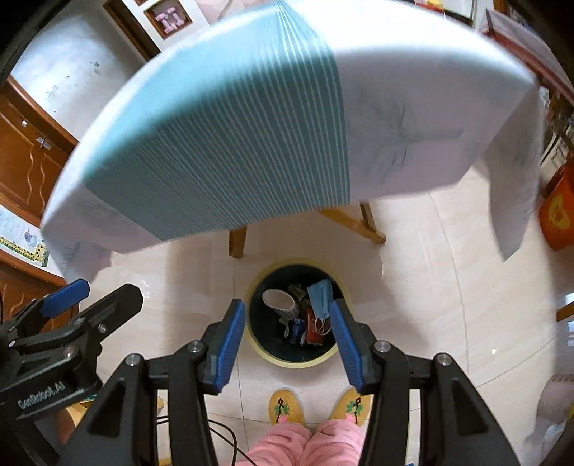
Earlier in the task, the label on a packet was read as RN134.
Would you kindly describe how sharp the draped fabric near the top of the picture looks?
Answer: Blurred, as if by motion
I'm checking: the spot @ 311,328 further than 40 in from the camera? Format: JSON
Answer: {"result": false}
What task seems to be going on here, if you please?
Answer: Possibly putting rubbish in a bin
how far is the blue face mask @ 320,296 from the spot at 324,94 in real life
(Unit: inches) Roughly is fine. Format: JSON
Answer: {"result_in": 17}
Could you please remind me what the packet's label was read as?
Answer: RN134
Depth to the blue face mask @ 320,296, please. (Unit: inches) Roughly is fine. Format: JSON
Answer: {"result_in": 19}
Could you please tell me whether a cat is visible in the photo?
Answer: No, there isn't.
